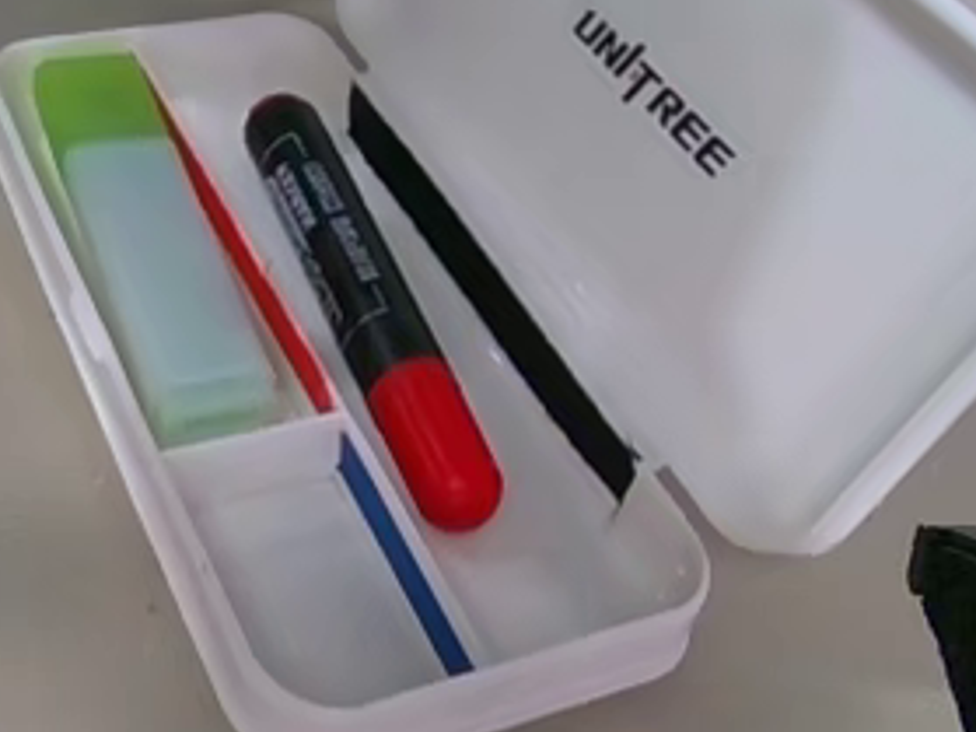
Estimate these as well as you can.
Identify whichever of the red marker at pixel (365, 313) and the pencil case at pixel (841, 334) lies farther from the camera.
red marker
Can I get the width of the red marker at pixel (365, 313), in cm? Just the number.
1.8
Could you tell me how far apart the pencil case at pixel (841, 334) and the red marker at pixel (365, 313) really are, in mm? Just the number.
93
